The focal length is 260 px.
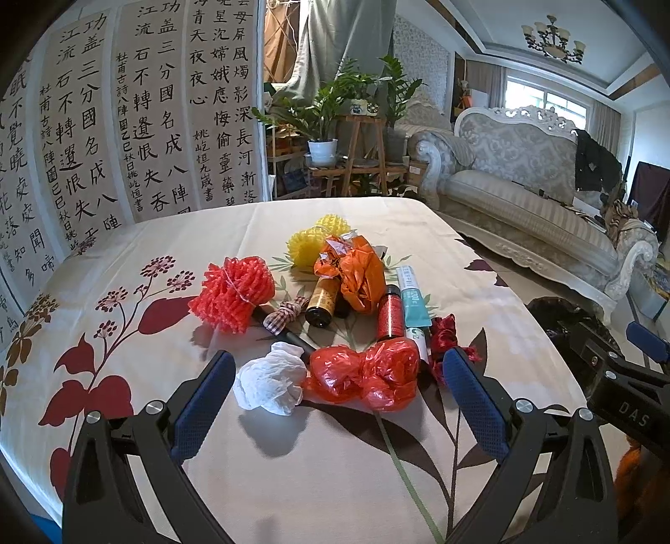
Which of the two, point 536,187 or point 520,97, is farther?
point 520,97

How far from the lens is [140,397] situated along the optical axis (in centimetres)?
14.9

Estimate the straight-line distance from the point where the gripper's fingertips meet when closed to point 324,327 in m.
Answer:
0.098

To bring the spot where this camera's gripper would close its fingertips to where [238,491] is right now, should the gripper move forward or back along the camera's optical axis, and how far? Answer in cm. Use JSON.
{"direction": "back", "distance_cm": 2.0}

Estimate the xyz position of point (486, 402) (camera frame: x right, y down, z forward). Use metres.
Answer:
(0.051, 0.041, 0.070)

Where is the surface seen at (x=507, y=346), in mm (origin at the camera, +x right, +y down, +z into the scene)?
(164, 63, 205)

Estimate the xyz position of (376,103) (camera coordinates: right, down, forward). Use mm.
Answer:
(199, -928, 1092)

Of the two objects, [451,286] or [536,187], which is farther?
[536,187]

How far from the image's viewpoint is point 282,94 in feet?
3.402

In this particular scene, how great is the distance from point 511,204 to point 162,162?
1.742m

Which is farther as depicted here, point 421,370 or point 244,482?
point 421,370

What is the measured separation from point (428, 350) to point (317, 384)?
0.096 metres

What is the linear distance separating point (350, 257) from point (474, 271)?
183 mm

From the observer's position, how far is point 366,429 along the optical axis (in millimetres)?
153

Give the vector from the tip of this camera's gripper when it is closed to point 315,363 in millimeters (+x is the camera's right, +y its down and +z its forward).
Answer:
(-15, 21, 37)

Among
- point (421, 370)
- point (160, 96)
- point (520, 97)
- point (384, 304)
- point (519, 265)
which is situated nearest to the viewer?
point (421, 370)

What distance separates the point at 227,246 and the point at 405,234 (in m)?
0.259

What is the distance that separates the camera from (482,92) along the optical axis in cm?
348.5

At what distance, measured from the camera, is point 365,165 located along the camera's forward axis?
49.47 inches

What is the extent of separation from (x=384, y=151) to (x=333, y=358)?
4.297 feet

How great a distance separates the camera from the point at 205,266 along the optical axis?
297mm

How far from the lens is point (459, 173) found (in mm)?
1423

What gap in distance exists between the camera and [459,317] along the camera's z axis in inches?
9.37

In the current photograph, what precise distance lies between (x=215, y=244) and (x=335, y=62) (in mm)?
1447

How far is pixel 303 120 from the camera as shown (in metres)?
1.135

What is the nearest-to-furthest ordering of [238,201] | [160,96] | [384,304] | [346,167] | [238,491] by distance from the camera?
[238,491], [384,304], [160,96], [238,201], [346,167]

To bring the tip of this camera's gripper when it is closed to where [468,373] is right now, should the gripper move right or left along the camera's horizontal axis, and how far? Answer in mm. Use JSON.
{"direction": "right", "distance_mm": 52}
